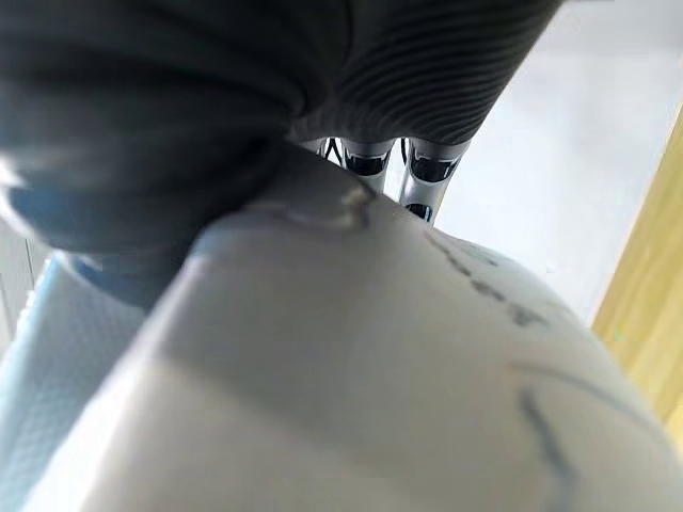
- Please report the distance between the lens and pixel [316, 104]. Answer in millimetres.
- Somewhere near 60mm.
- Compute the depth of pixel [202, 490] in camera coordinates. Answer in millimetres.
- Maybe 40mm.
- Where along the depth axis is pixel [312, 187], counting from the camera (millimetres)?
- Roughly 68mm from the viewpoint.
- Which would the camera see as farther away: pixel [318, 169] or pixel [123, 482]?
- Pixel [318, 169] is deeper.
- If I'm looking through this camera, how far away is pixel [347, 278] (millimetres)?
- Approximately 61mm.
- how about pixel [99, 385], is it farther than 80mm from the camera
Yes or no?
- No.
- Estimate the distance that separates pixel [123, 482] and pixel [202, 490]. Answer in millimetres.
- Roughly 9mm.
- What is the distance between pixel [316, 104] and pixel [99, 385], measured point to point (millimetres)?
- Roughly 58mm in a straight line.
